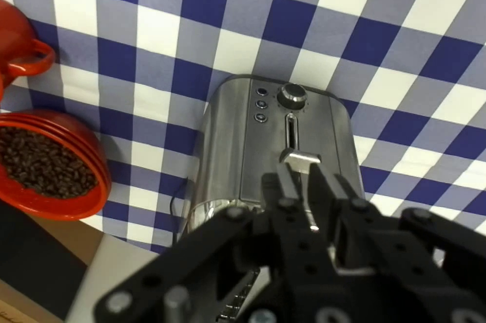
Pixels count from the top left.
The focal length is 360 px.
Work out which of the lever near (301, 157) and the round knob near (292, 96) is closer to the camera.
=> The lever.
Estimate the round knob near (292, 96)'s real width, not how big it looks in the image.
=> 2.7 cm.
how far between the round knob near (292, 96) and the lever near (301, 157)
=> 7.7 cm.
